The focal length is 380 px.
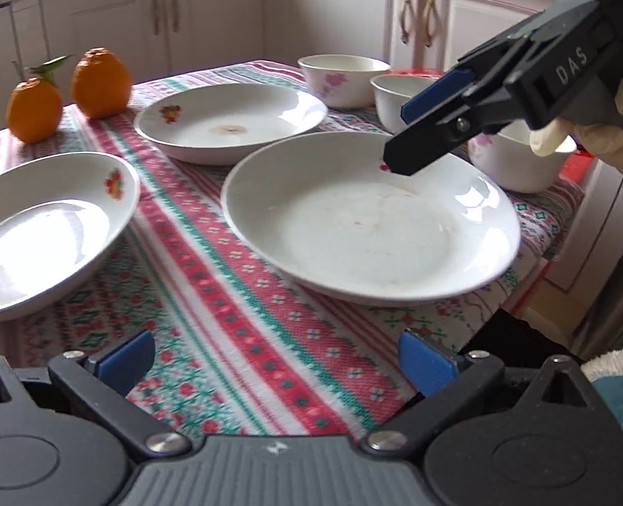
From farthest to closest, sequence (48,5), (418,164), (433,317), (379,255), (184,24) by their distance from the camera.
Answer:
(184,24) > (48,5) > (379,255) > (433,317) > (418,164)

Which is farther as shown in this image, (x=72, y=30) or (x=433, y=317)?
(x=72, y=30)

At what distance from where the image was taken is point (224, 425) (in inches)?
5.47

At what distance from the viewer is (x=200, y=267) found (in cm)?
21.3

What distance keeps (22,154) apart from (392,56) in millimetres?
888

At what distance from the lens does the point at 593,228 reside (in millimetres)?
716

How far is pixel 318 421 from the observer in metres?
0.143

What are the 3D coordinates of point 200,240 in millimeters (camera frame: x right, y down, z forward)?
(-69, -8, 230)

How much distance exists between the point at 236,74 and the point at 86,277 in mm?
496

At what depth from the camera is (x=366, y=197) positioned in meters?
0.267

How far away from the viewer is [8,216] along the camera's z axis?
0.231 m

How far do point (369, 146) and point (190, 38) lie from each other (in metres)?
1.048

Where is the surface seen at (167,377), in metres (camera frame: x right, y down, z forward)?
(-0.064, 0.057, 0.155)

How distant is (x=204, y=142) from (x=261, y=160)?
0.119m

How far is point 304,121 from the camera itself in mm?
360

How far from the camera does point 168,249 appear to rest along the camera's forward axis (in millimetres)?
223

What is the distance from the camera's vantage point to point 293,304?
19.5 cm

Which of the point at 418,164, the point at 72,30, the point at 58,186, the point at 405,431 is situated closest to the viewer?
the point at 405,431

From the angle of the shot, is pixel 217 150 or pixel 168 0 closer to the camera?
pixel 217 150

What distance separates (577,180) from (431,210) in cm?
26.9

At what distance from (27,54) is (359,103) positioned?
3.077ft

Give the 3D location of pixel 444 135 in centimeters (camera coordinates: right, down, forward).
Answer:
(5.2, -4.5, 13.6)

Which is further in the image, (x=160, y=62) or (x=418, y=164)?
(x=160, y=62)
